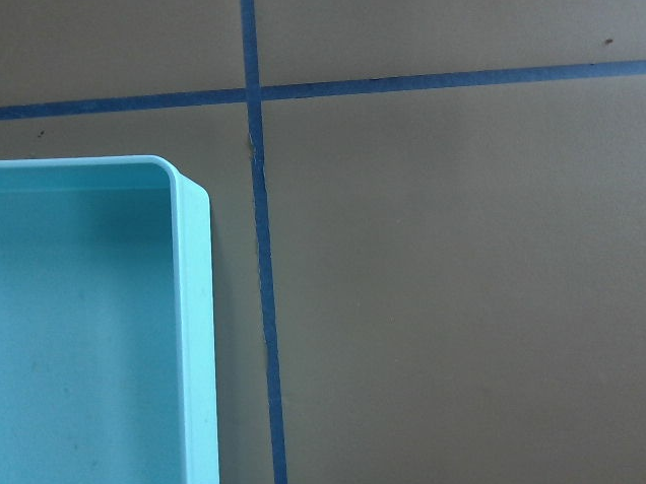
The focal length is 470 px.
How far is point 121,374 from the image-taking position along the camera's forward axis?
35.6 centimetres

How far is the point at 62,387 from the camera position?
35.8cm

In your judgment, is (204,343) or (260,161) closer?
(204,343)

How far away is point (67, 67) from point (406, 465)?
0.395m

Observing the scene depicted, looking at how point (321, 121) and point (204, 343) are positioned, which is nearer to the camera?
point (204, 343)

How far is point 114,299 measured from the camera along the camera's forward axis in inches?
13.93

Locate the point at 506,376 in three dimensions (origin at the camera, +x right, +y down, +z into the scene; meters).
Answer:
(0.139, 0.103, 0.357)

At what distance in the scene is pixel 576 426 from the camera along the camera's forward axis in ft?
1.173

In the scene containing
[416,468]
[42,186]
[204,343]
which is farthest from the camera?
[416,468]

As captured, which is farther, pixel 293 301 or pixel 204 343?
pixel 293 301

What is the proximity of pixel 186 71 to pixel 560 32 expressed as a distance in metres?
0.276

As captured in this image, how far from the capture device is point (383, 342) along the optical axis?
1.170 ft

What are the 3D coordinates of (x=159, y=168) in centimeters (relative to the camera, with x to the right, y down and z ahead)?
(-9.2, -4.1, 26.6)

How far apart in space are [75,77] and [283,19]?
0.528ft

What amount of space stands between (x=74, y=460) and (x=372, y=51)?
1.257 ft

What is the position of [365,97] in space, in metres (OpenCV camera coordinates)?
(0.031, -0.107, 0.347)

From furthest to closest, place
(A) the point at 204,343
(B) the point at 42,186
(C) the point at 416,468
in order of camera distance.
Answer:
(C) the point at 416,468 > (B) the point at 42,186 > (A) the point at 204,343

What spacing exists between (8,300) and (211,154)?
0.190m

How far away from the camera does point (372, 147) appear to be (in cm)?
34.9

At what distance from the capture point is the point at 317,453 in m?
0.362

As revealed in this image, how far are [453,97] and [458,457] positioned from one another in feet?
0.893

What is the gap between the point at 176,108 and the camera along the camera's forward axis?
0.349m

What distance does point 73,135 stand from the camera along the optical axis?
1.152 ft
